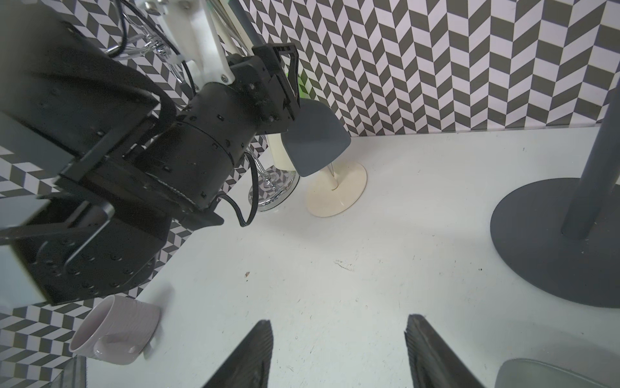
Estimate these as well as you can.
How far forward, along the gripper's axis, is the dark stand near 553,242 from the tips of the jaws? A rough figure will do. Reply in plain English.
12 centimeters ahead.

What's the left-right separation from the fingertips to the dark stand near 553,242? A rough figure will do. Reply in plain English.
24 centimeters right, approximately.

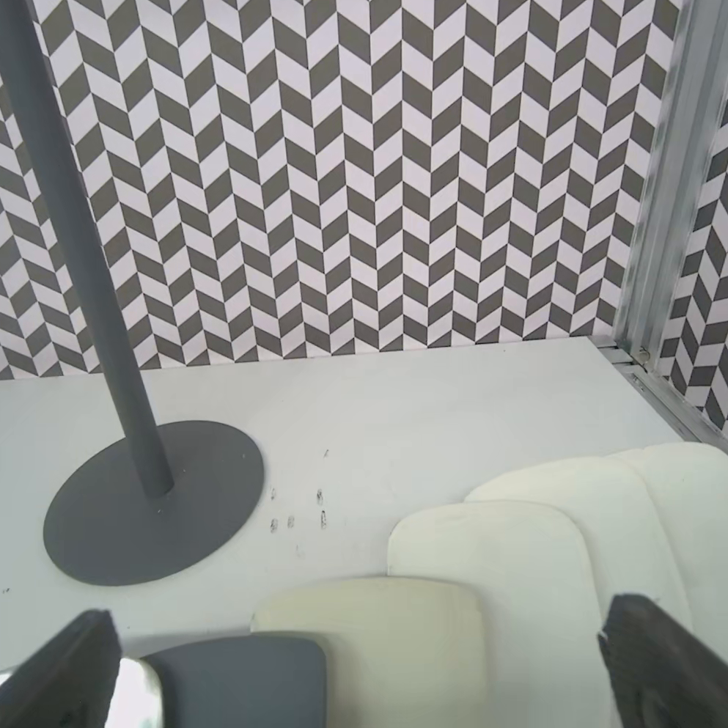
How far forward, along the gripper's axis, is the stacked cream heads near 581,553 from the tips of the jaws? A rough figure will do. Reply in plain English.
12 centimeters ahead.

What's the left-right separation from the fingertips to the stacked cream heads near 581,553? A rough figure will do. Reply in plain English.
13 centimeters right, approximately.

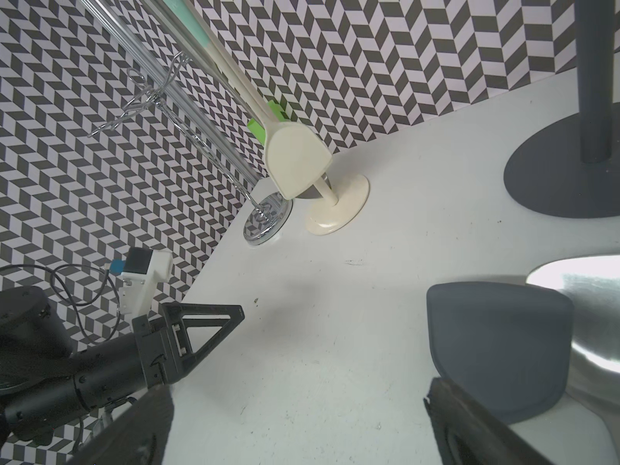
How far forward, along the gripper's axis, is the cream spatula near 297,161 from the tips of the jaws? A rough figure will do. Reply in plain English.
37 centimeters ahead.

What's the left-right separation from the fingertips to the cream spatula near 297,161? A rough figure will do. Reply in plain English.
3 centimeters right, approximately.

